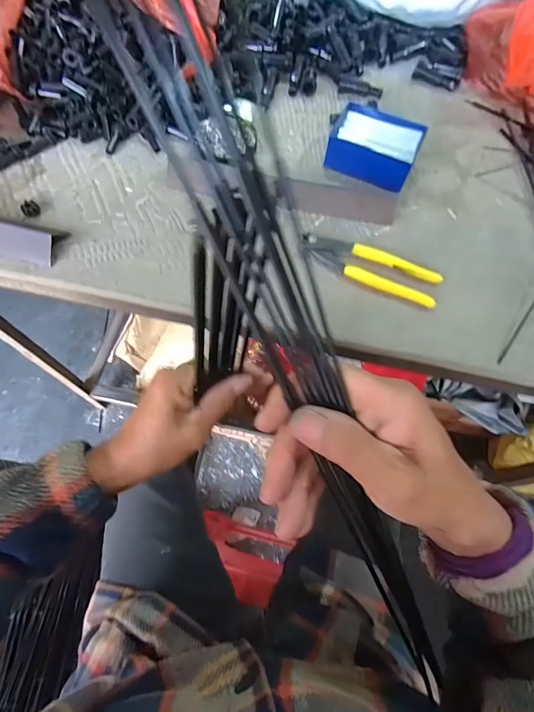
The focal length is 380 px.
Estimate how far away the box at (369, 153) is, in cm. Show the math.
Edges: (330, 131), (414, 162)
Actual size across the view ≈ 11.7 cm
Size in the image = √((414 − 330)² + (162 − 131)²) = 90 px
Depth = focal length × actual size ÷ size in the image = 380 × 11.7 ÷ 90 = 49.4 cm
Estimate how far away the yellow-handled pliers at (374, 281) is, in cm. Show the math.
Edges: (304, 234), (439, 284)
Actual size across the view ≈ 16.4 cm
Size in the image = √((439 − 304)² + (284 − 234)²) = 144 px
Depth = focal length × actual size ÷ size in the image = 380 × 16.4 ÷ 144 = 43.3 cm
